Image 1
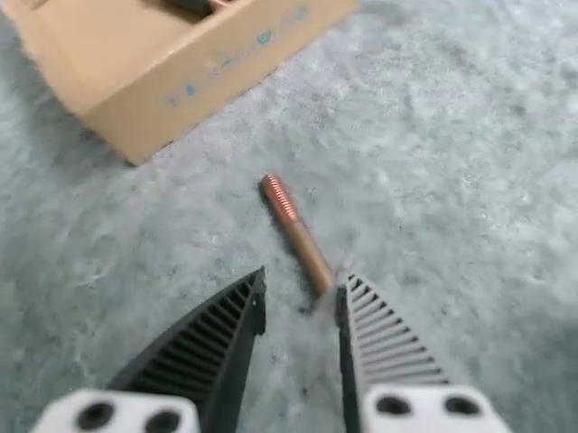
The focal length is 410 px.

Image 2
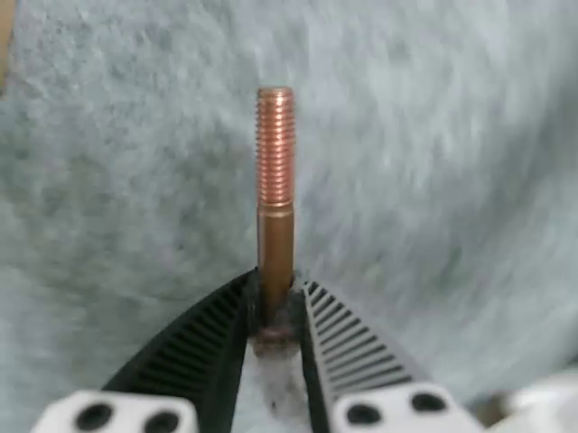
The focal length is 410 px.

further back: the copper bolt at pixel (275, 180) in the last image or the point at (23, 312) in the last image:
the point at (23, 312) in the last image
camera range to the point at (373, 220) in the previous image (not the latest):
189 millimetres
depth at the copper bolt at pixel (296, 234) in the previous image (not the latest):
188 millimetres
